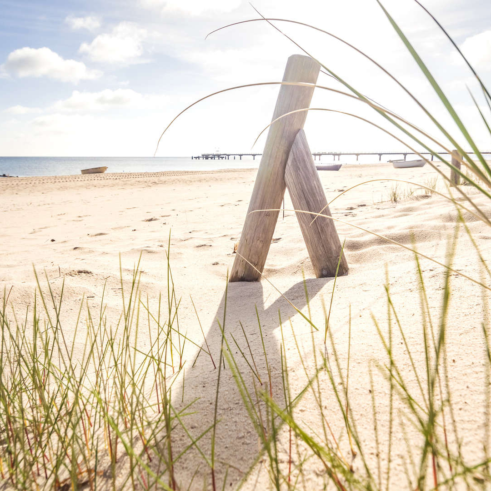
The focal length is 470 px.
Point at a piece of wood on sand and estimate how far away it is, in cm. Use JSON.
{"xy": [274, 168], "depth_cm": 179.5}
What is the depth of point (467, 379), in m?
0.94
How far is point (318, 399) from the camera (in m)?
0.98
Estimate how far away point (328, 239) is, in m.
1.80
